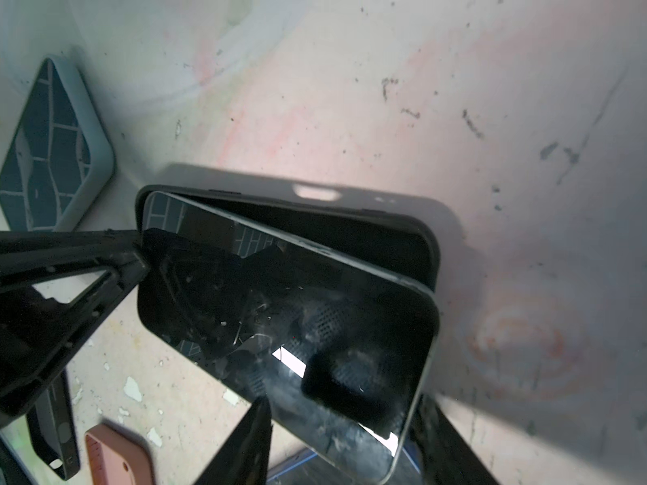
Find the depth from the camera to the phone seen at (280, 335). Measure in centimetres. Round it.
10
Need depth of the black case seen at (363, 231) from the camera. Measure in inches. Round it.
4
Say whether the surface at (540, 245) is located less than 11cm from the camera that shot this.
yep
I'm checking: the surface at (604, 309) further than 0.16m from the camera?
nope
